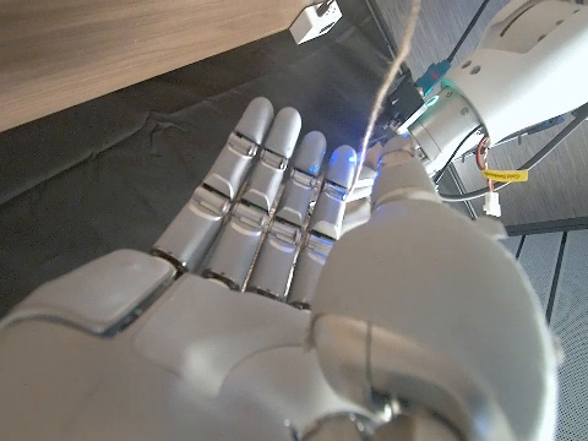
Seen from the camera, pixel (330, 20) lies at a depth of 30.8 in.
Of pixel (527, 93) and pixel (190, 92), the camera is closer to pixel (527, 93).
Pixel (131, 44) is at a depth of 16.1 in.
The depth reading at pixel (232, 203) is 4.2 in.
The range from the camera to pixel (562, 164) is 63.9 in.
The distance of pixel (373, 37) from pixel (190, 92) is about 26.0 in.
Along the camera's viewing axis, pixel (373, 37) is 36.1 in out.
